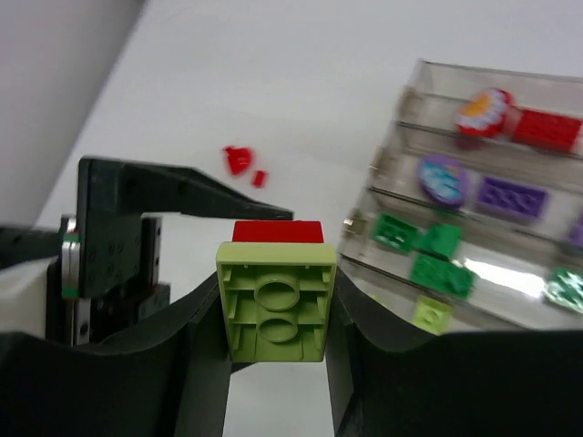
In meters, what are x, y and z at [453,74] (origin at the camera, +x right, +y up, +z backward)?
(0.179, 0.165, -0.400)

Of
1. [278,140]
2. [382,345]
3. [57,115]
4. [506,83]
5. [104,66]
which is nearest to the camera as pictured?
[382,345]

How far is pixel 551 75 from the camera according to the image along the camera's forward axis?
0.394 m

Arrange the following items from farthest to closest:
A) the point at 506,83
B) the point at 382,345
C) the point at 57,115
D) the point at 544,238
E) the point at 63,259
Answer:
the point at 57,115 > the point at 506,83 > the point at 544,238 > the point at 63,259 > the point at 382,345

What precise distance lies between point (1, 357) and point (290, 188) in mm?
476

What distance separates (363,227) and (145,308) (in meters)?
0.260

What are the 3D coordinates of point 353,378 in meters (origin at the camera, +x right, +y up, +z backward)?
(0.011, -0.029, -0.066)

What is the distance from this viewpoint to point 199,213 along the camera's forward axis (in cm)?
18.8

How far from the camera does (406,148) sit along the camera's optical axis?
44.4 centimetres

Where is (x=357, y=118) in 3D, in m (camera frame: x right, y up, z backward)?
(0.088, 0.140, -0.490)

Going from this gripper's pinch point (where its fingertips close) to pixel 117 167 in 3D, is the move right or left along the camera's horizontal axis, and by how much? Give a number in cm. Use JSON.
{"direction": "left", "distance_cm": 6.5}

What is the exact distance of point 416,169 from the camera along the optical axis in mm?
436

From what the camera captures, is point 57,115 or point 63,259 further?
point 57,115

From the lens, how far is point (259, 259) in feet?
0.337

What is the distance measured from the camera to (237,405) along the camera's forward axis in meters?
0.448

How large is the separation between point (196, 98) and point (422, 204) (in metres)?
0.441

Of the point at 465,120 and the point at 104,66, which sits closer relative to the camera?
the point at 465,120

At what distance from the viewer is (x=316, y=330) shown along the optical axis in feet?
0.392

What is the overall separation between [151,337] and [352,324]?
43 millimetres

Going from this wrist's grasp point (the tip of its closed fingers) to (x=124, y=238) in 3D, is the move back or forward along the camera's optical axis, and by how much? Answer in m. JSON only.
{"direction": "forward", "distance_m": 0.027}

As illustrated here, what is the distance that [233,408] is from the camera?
17.65 inches

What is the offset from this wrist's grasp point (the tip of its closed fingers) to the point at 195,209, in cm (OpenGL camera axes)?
(-4.5, 2.5, -3.7)

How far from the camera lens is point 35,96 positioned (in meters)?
0.740

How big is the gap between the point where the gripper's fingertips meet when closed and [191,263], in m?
0.420

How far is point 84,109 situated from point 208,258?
1.853 ft

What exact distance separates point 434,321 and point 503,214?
0.131 meters

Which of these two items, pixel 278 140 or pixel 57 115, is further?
pixel 57 115
